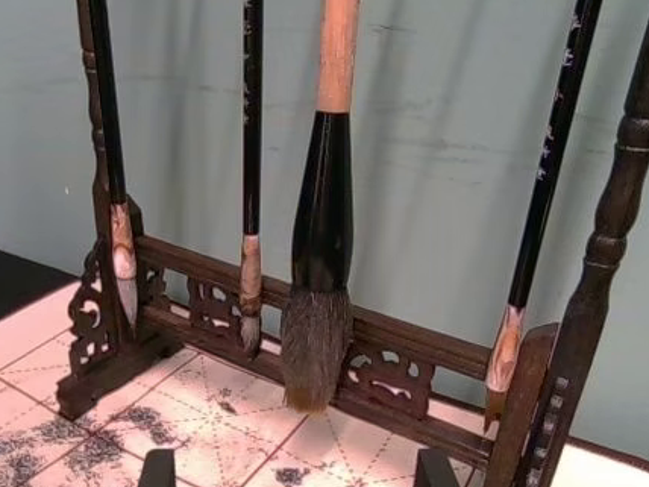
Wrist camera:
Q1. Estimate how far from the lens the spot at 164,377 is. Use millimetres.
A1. 393 millimetres

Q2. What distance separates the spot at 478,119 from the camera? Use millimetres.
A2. 340 millimetres

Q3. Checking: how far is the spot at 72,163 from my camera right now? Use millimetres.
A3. 493 millimetres

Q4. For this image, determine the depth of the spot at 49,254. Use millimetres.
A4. 547 millimetres

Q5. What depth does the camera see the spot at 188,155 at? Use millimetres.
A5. 435 millimetres

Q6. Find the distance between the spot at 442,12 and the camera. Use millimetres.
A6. 329 millimetres

